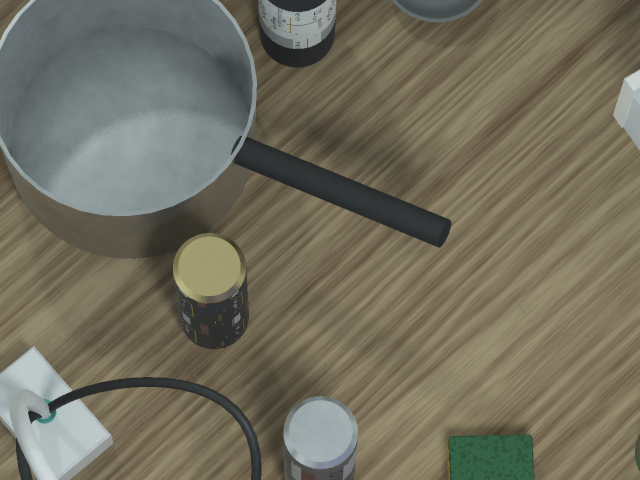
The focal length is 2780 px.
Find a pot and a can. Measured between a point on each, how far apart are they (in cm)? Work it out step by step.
Pot: at (149, 127), depth ≈ 217.2 cm
Can: at (211, 290), depth ≈ 199.6 cm
Difference across the image ≈ 13.6 cm
Depth difference = 217.2 − 199.6 = 17.6 cm
Straight-line distance = √(difference across the image² + depth difference²) = √(13.6² + 17.6²) = 22.2 cm
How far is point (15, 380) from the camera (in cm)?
208.2
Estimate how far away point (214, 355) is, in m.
2.120
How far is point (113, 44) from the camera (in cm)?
219.3
